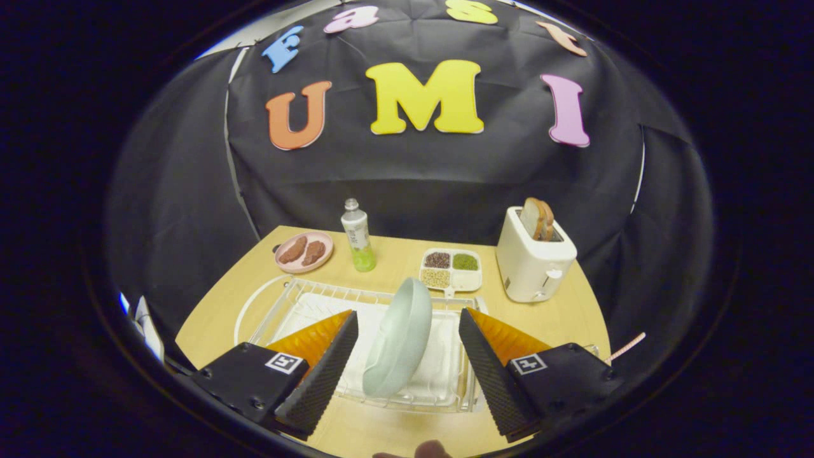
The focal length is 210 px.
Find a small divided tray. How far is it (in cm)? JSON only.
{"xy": [451, 269], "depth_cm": 52.1}
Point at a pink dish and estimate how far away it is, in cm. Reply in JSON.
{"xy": [304, 252], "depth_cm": 58.5}
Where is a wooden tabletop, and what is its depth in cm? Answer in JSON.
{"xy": [572, 312], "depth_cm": 34.9}
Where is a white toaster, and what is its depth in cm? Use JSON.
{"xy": [533, 264], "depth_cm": 34.8}
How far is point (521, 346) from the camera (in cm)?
8.3
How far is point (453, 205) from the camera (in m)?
0.660
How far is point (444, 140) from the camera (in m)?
0.543
